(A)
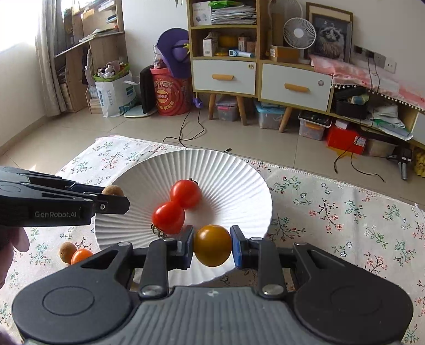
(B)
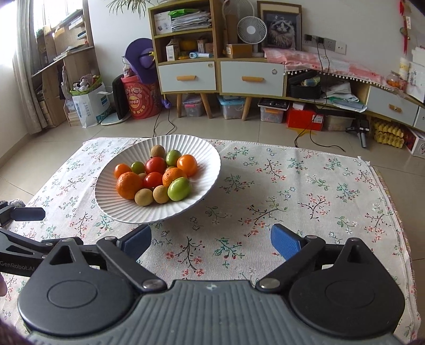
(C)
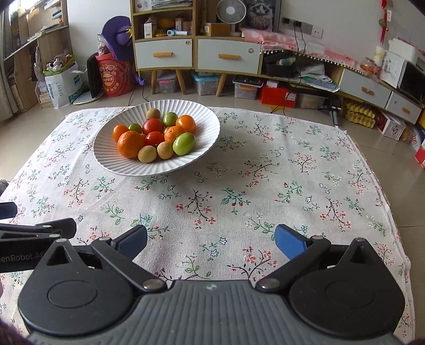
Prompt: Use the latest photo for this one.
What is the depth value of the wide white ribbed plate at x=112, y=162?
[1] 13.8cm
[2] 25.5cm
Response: 2

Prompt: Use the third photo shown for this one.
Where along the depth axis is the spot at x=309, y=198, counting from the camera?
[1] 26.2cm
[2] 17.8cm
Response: 1

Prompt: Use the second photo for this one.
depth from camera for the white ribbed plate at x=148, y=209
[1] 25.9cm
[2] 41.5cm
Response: 1

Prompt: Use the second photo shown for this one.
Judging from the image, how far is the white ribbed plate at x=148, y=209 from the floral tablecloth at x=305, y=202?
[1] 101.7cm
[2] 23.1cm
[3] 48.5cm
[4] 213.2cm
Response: 2

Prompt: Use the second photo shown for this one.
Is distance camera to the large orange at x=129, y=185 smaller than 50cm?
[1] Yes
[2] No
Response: 1

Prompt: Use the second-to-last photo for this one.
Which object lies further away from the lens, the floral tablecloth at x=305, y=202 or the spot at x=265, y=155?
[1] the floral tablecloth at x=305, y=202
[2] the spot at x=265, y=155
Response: 2

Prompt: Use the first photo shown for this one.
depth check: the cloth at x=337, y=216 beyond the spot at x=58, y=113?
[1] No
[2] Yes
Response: 1

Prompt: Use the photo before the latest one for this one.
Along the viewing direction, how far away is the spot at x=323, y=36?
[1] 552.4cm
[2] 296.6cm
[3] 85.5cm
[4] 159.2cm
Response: 3

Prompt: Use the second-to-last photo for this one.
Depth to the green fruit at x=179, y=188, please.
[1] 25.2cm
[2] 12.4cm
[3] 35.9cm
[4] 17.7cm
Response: 1

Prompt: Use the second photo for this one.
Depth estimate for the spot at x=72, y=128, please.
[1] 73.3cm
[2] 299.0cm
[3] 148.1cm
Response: 3

